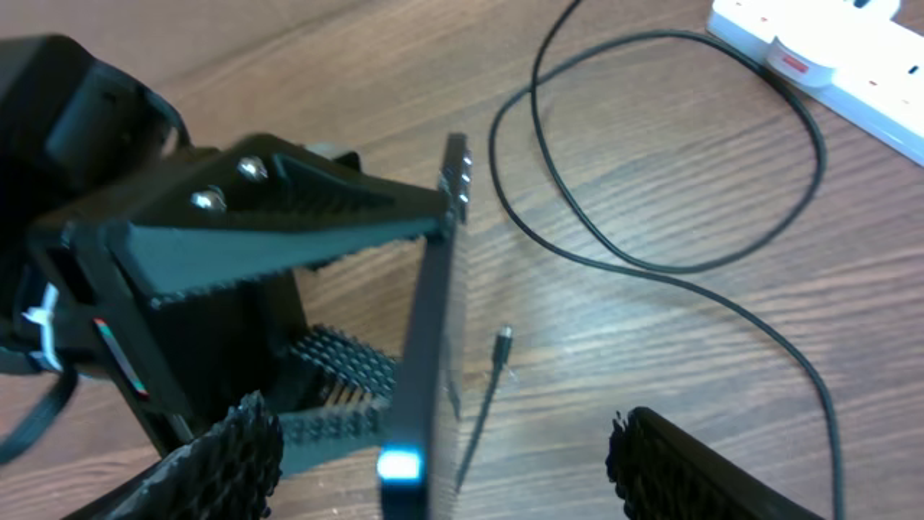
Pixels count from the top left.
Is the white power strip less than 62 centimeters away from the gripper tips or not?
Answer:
Yes
